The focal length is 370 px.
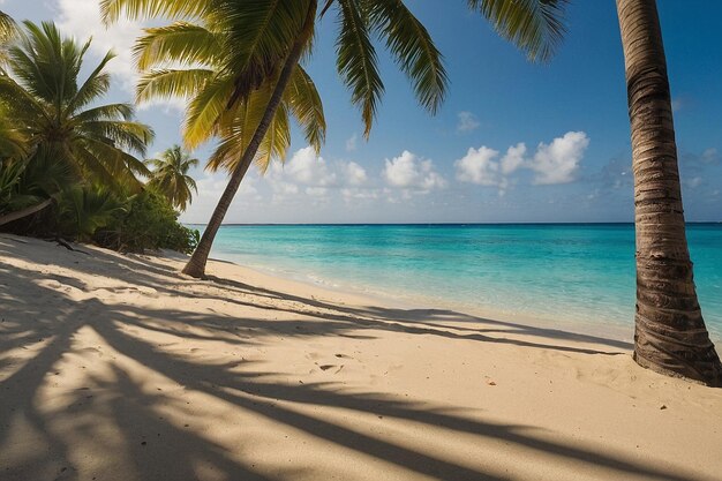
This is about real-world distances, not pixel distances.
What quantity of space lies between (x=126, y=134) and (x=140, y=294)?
12.7 metres

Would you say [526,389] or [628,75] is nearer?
[526,389]

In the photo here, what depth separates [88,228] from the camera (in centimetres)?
991

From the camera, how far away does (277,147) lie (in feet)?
37.1

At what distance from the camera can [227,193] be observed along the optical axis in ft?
26.9

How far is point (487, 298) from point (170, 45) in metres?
10.6

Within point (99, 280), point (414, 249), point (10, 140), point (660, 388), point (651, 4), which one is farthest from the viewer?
point (414, 249)

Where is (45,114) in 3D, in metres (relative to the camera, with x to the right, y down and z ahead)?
(-11.34, -4.52, 13.20)

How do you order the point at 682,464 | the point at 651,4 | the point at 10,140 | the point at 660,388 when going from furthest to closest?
1. the point at 10,140
2. the point at 651,4
3. the point at 660,388
4. the point at 682,464

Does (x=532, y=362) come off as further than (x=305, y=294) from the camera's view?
No

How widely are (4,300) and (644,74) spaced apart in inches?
257

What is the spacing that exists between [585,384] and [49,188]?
38.5 ft

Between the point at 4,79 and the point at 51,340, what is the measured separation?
14210 mm

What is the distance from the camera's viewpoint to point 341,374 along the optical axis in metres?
2.86

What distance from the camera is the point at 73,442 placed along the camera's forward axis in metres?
1.58

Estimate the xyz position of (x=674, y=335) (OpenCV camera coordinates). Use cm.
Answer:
(276, 83, 323)

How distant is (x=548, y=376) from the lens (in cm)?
320

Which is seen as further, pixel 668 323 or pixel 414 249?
pixel 414 249

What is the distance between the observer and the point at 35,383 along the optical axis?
2072 mm

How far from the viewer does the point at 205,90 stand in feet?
30.9

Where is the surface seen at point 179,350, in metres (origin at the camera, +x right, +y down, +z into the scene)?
(-1.49, 0.90, 3.01)

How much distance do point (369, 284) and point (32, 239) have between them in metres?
9.32

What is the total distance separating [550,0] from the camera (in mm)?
5570
